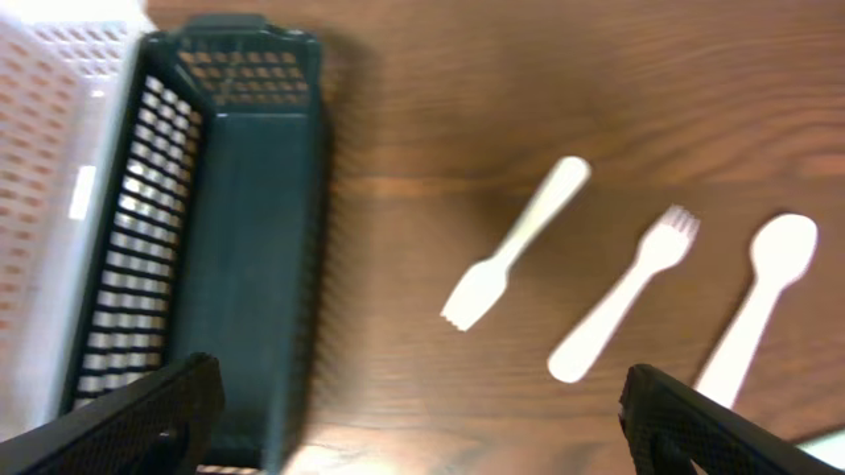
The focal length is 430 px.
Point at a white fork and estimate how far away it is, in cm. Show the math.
Position in the image: (670, 235)
Edges: (554, 376), (690, 214)
Size in the image = √((690 - 554)² + (376 - 214)²) = 212 px
Actual size ≈ 16.1 cm
Distance from the camera = focal length · actual size / size in the image = 430 · 16.1 / 212 = 32.7 cm
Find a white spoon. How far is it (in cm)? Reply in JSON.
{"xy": [784, 242], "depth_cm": 31.3}
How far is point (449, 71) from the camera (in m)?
0.36
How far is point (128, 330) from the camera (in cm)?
27.2
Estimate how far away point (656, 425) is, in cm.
8.1
